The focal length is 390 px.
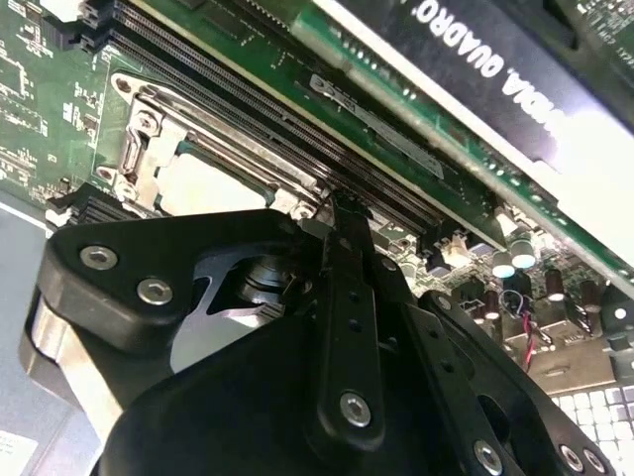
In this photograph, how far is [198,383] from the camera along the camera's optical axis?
62 mm

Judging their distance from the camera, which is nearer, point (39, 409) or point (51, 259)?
point (51, 259)

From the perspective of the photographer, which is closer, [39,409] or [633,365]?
[633,365]

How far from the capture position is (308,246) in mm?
119

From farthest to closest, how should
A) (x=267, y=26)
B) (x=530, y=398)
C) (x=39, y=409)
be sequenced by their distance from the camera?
(x=39, y=409), (x=267, y=26), (x=530, y=398)

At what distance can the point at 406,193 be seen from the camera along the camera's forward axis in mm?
145

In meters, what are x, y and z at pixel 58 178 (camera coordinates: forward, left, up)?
(0.192, 0.127, 0.029)

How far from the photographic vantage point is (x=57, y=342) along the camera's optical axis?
7.3 cm

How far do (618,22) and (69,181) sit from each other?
0.220 meters

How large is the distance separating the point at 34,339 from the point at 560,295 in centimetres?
17.3

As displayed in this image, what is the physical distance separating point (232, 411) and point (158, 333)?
0.020m

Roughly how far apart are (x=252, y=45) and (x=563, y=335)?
6.70 inches

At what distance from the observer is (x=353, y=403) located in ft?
0.208

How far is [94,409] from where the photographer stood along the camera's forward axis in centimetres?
6.7

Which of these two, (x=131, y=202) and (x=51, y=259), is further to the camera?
(x=131, y=202)

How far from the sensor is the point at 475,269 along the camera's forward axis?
17.4 cm

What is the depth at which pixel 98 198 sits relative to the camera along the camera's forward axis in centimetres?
19.2

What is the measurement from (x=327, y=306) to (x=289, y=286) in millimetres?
29

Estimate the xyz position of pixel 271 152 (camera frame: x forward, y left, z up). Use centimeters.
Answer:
(14.8, 1.6, 3.2)

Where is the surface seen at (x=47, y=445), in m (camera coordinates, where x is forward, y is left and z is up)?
(0.176, 0.121, -0.095)

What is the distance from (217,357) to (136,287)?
0.064 ft

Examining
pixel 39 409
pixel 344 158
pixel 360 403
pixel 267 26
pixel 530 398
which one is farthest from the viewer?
pixel 39 409

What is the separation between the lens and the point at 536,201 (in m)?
0.055
